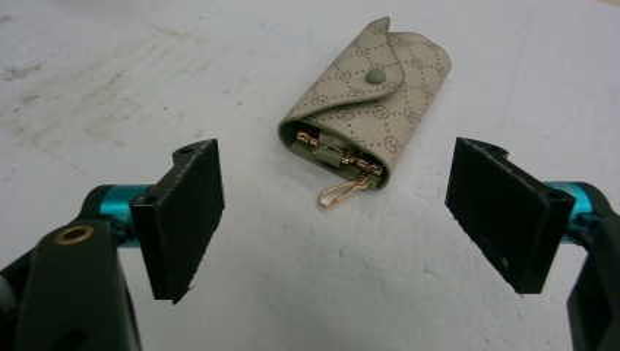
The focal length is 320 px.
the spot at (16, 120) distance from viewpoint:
18.3cm
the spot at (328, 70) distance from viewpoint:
17.9cm
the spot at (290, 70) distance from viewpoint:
21.7cm
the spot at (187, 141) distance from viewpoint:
18.0cm
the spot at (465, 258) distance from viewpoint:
14.6cm
